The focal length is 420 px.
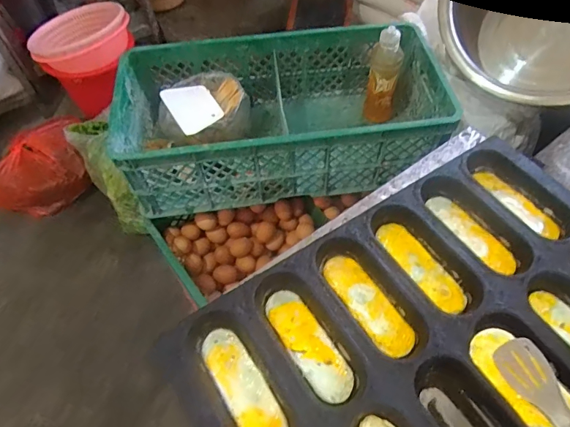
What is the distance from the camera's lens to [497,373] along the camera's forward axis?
43.2 centimetres

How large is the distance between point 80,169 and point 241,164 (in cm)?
101.6

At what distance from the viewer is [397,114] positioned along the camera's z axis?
1.045m

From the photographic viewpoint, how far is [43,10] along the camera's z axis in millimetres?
1822

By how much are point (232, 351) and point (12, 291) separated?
1.230 meters

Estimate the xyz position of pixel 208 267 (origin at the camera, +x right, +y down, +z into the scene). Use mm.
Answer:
(-175, 123, 979)

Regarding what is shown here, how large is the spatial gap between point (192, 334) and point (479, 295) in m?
0.370

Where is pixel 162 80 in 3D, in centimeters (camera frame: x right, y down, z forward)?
(-28.8, -31.4, 100.9)

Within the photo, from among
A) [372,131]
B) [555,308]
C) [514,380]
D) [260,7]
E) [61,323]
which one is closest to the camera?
[514,380]

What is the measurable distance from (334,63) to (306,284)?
2.116 ft

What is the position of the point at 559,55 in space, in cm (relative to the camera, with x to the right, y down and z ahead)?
(65.5, -37.6, 97.4)

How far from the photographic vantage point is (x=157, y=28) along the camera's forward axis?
2046 mm

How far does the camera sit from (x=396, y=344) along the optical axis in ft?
1.726

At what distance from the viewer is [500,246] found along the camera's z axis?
0.592 meters

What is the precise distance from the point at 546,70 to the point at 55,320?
1.590m

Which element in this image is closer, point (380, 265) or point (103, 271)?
point (380, 265)

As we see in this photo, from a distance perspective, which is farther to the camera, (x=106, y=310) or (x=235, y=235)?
(x=106, y=310)

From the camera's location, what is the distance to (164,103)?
3.011ft

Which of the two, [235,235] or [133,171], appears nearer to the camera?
[133,171]

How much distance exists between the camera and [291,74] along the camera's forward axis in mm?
1017

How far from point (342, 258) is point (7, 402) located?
118.6 centimetres

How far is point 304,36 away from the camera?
944 millimetres

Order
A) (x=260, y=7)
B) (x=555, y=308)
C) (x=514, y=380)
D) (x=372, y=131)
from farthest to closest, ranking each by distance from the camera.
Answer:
(x=260, y=7), (x=372, y=131), (x=555, y=308), (x=514, y=380)
